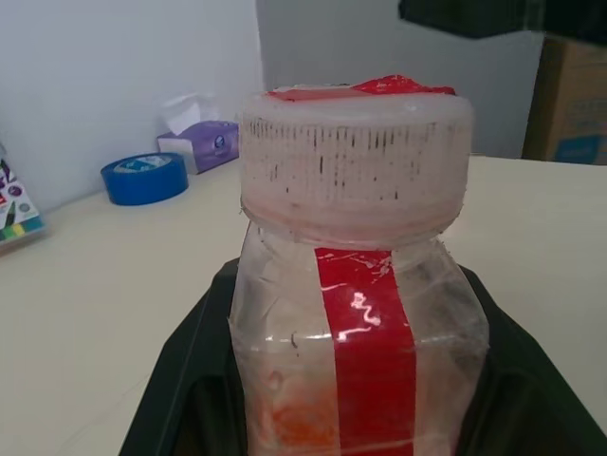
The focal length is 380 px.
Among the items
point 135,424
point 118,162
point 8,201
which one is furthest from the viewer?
point 118,162

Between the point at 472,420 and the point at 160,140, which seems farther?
the point at 160,140

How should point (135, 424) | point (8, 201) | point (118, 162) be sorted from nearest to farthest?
1. point (135, 424)
2. point (8, 201)
3. point (118, 162)

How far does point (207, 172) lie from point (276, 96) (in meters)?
0.609

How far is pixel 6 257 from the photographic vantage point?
0.421 metres

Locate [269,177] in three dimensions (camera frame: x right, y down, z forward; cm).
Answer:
(-0.6, -0.8, 6.0)

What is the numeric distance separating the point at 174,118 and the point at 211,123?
64 millimetres

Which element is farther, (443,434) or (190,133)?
(190,133)

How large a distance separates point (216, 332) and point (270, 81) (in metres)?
0.855

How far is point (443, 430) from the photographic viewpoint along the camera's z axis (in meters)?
0.062

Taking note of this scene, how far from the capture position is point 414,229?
0.196 feet

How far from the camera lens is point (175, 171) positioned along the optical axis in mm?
555

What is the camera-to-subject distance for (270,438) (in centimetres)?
6.1

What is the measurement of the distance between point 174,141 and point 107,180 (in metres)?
0.140

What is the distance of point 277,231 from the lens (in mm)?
63

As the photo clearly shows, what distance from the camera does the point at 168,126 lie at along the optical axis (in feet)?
2.112

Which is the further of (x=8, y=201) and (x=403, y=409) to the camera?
(x=8, y=201)

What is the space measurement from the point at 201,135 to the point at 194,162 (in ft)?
0.163

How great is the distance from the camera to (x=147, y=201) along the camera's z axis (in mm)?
533

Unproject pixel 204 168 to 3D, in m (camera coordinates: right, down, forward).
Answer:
(-0.173, -0.104, 0.643)

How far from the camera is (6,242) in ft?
1.383

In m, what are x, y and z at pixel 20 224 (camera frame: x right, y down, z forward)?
(-0.333, -0.006, 0.433)
